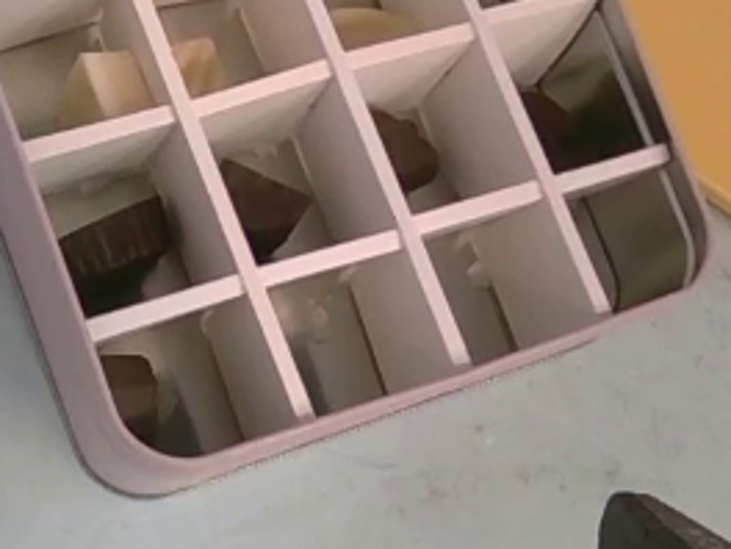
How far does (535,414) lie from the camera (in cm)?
37.3

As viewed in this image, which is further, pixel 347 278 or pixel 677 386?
pixel 677 386

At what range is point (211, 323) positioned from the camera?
32.1 centimetres

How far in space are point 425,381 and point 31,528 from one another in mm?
113

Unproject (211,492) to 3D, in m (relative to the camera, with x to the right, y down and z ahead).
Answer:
(-0.044, 0.062, 0.331)

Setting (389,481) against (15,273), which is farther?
(389,481)

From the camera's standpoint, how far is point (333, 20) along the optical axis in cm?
36.2

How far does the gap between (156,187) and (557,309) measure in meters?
0.12

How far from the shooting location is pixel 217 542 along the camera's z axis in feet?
1.07

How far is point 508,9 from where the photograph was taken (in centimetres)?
34.8

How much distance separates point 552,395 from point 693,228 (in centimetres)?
6.7

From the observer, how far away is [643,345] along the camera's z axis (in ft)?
1.29

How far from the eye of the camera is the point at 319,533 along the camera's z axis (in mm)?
338

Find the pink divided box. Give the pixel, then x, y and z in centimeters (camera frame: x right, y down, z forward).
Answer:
(15, 192), at (-8.9, -2.0, 29.9)

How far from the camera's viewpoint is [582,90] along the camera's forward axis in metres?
0.38

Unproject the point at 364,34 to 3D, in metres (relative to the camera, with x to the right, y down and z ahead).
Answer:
(-0.001, -0.070, 0.362)

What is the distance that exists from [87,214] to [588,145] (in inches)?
6.15

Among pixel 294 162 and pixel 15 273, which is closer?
pixel 15 273
